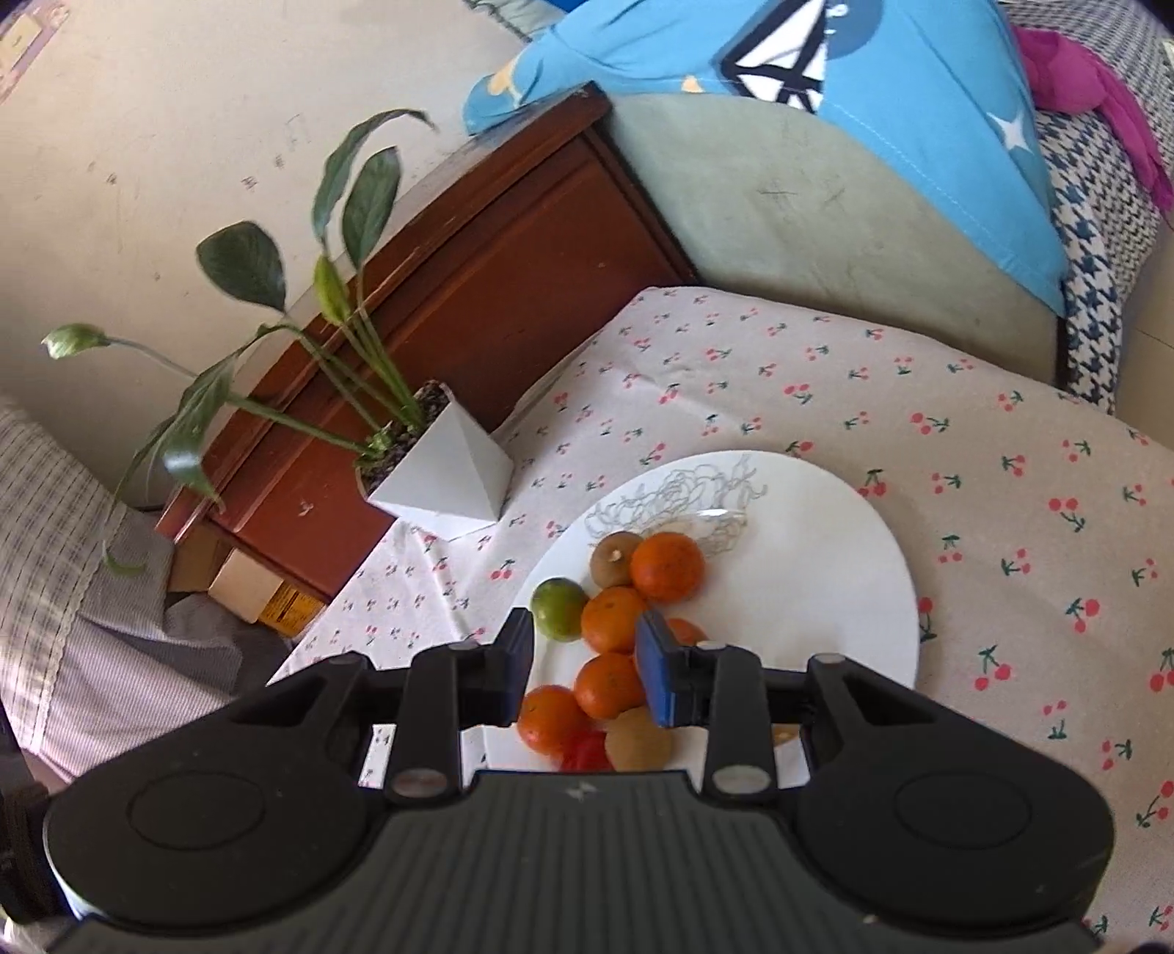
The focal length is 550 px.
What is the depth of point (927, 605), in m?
0.17
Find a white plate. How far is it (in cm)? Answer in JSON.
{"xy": [844, 558], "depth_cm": 19.5}
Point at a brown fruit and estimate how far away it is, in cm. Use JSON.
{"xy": [615, 558], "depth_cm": 25.2}
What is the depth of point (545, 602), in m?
0.25
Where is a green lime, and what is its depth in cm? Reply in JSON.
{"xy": [560, 607], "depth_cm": 24.7}
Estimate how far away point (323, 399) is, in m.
0.37
